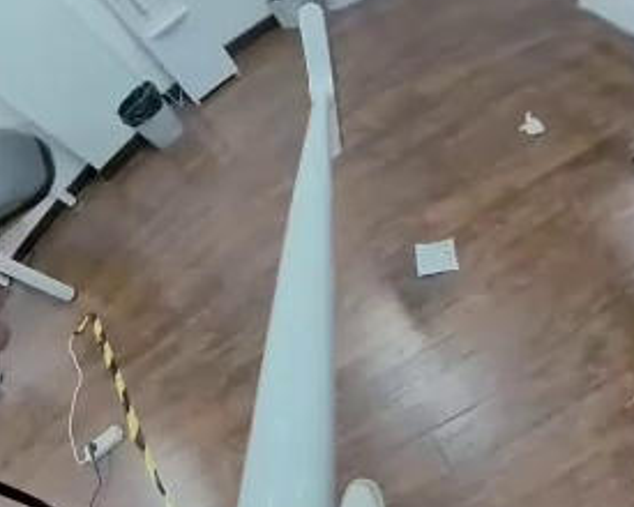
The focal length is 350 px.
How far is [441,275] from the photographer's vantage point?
88.2 centimetres

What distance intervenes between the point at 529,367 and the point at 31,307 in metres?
2.515

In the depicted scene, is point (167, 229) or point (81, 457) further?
point (167, 229)

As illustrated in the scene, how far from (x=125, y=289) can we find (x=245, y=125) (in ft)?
3.016

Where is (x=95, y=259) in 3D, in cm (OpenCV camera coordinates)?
(-113.9, -2.3, 163.5)

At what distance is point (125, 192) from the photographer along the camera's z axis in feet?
6.023

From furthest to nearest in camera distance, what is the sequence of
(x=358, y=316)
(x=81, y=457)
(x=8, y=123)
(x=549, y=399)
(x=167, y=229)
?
(x=8, y=123), (x=167, y=229), (x=81, y=457), (x=358, y=316), (x=549, y=399)

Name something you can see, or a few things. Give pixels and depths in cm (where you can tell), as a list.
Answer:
- crumpled white paper scrap (531, 125): 103.7 cm
- white broom (300, 277)

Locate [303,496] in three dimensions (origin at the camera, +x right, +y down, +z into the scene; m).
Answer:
(-0.003, 0.064, 0.077)

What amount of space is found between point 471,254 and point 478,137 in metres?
0.434

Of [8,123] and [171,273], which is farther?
[8,123]

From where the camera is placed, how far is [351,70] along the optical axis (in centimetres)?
154.7

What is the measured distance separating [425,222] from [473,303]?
27.6 centimetres

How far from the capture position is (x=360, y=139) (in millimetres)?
1270

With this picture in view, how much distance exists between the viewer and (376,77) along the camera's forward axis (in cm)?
144.9

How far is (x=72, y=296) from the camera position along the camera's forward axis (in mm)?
1579

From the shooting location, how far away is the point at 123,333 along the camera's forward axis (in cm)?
125.8

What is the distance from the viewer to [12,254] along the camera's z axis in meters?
2.125
